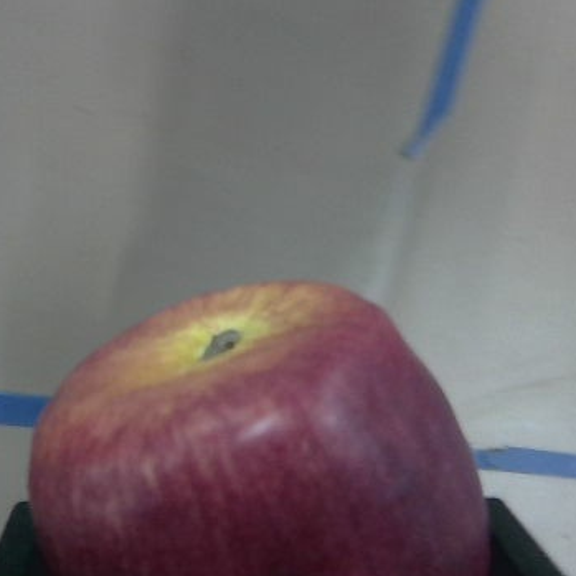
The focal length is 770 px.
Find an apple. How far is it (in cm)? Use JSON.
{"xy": [254, 474], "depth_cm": 11.4}
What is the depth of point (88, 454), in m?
0.12
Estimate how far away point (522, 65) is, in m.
0.26
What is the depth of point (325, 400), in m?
0.12
